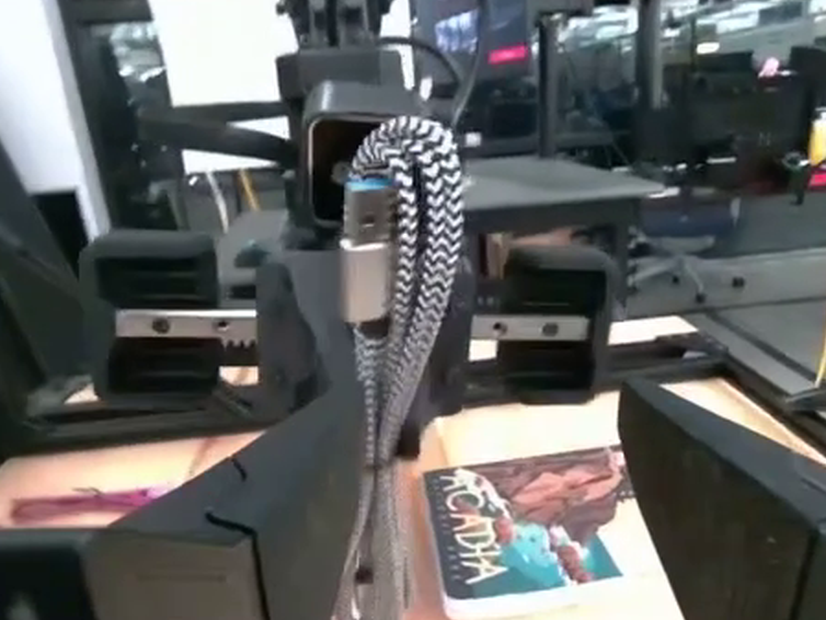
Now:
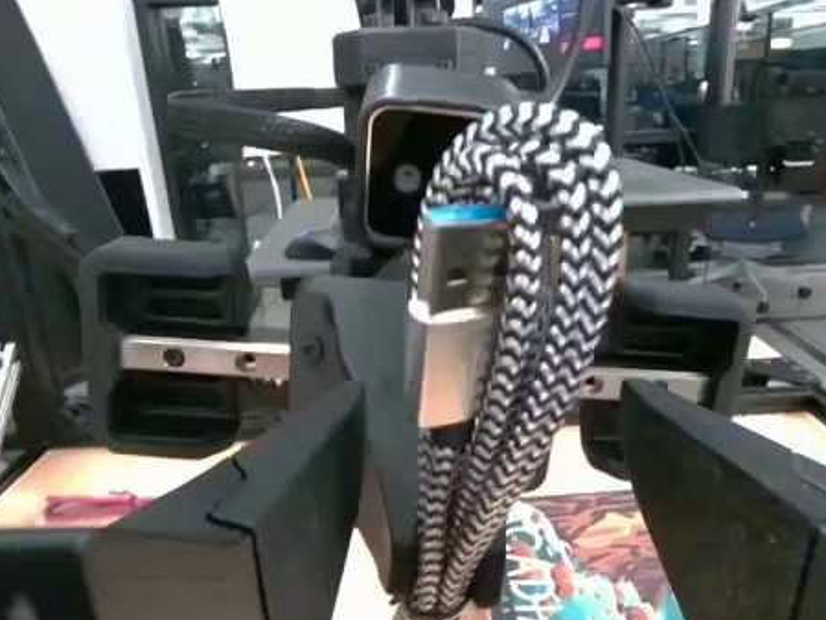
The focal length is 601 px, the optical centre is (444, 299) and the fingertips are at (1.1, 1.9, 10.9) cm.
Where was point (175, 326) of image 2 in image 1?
[160, 301]
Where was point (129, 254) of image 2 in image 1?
[119, 242]
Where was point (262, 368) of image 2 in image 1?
[233, 331]
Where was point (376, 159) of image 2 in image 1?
[317, 159]
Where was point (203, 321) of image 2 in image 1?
[183, 296]
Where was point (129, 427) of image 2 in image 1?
[125, 387]
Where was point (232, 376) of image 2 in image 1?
[209, 338]
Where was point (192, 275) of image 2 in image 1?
[173, 256]
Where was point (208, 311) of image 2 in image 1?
[187, 288]
